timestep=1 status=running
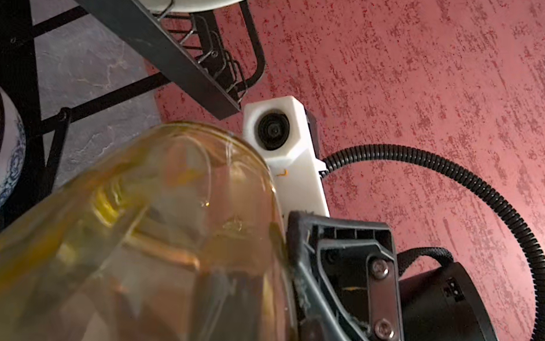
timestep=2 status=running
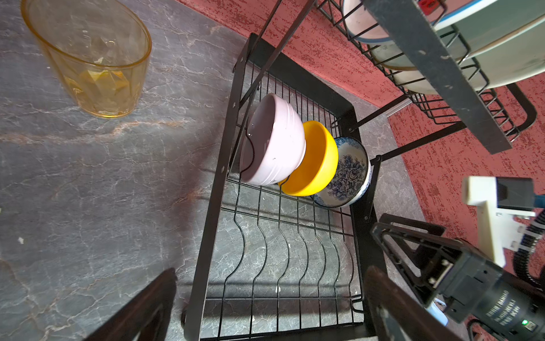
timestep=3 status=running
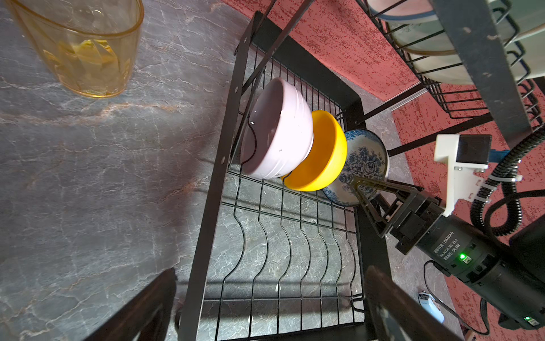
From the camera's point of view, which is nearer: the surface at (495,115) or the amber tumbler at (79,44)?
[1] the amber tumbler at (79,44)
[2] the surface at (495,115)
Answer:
1
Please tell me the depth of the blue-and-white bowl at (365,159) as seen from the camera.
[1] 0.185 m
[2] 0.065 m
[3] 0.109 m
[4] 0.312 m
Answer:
4
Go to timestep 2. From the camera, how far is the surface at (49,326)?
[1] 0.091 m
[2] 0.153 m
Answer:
2
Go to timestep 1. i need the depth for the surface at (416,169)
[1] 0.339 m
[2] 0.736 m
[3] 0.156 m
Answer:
2
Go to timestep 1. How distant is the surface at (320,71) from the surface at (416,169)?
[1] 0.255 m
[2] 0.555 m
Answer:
1
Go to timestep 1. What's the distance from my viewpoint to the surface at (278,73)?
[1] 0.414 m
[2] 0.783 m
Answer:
2
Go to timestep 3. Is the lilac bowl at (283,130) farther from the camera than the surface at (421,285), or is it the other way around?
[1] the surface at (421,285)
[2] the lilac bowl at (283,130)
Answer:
1
